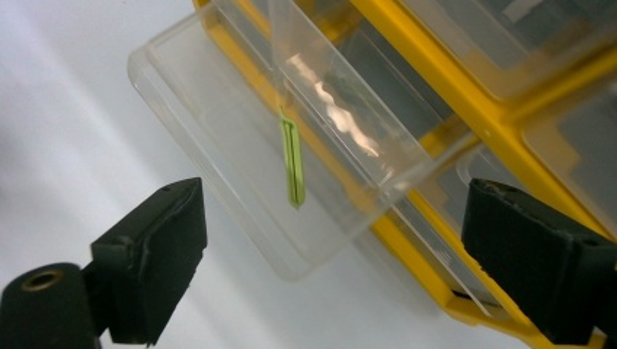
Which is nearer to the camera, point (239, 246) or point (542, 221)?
point (542, 221)

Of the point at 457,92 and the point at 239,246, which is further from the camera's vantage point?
the point at 239,246

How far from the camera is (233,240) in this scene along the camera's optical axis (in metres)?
0.307

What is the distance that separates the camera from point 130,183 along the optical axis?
0.311m

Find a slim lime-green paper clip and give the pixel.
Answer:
(293, 160)

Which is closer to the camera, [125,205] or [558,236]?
[558,236]

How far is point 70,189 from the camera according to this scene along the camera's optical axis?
30.5 centimetres

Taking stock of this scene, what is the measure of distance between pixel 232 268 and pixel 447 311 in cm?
20.5

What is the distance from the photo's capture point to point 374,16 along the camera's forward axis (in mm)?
140

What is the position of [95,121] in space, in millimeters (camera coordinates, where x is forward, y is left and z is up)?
(323, 219, 54)

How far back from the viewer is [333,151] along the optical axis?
1.014 ft

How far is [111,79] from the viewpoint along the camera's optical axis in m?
0.335

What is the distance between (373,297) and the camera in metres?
0.306

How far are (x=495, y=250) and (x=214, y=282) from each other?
26.7 cm

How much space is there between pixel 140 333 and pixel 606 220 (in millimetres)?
152

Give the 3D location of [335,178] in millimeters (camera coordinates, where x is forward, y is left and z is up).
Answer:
(325, -28, -4)

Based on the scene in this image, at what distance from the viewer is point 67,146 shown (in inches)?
12.38

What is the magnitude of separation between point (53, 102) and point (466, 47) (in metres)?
0.382
